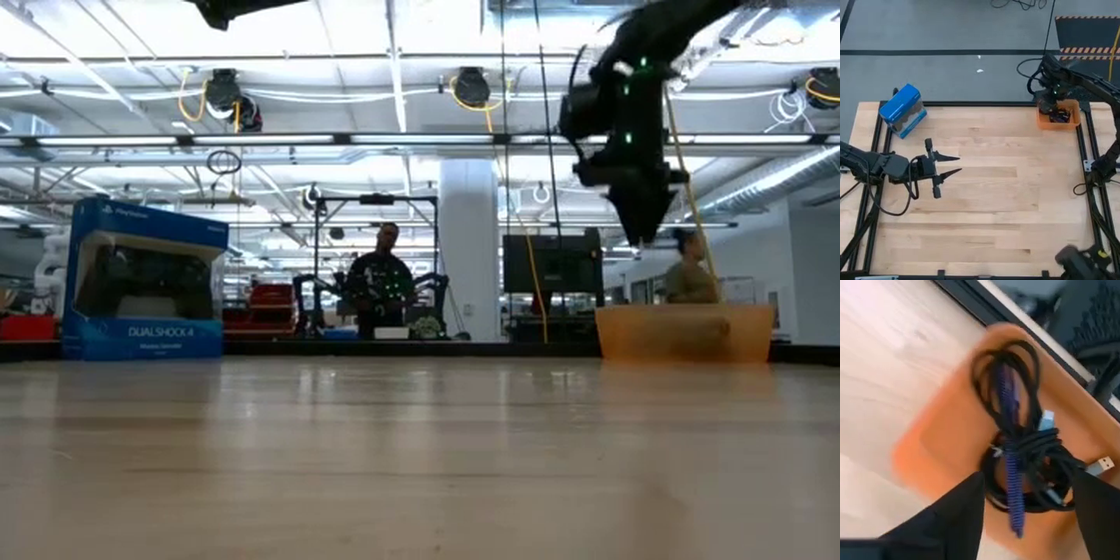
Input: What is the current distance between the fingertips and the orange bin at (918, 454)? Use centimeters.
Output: I'd put it at 15.1 cm.
